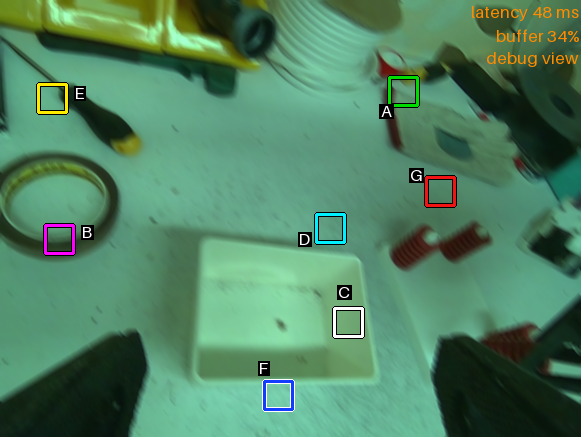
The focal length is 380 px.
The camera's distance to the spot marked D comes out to 44.1 centimeters.
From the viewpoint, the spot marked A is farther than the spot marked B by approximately 33.6 centimeters.
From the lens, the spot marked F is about 32.9 centimeters away.
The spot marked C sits 34.4 centimeters from the camera.
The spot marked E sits 39.3 centimeters from the camera.
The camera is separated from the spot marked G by 54.9 centimeters.
